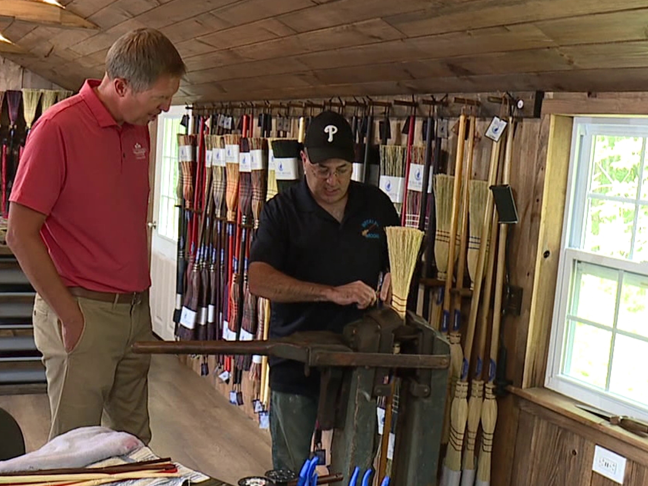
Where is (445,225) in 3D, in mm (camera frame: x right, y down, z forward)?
(469, -69, 3135)

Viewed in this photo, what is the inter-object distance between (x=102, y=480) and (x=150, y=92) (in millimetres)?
1085

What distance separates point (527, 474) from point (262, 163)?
2342 mm

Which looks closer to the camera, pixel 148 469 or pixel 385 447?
pixel 148 469

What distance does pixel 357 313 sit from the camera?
263cm

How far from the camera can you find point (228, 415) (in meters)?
4.95

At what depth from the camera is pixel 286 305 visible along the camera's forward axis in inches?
106

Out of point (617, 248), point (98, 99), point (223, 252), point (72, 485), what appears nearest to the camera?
point (72, 485)

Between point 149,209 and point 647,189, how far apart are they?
5050 millimetres

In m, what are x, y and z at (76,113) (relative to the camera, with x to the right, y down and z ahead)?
(-0.69, -0.36, 2.28)

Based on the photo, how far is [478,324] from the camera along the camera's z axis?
3035 mm

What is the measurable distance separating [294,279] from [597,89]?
1.14m

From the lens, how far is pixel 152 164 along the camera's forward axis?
6.77 m

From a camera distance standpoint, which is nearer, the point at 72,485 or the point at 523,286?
the point at 72,485

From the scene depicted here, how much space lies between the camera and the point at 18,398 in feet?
16.6

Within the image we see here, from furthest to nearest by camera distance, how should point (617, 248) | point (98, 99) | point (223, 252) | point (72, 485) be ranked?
point (223, 252), point (617, 248), point (98, 99), point (72, 485)

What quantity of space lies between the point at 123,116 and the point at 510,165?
4.59 feet

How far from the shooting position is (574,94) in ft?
8.79

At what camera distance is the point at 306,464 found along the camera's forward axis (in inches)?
68.2

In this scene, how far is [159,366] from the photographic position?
19.4 ft

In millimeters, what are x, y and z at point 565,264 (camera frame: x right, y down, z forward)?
(861, 75, 2879)

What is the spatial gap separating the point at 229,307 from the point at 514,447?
2409 mm
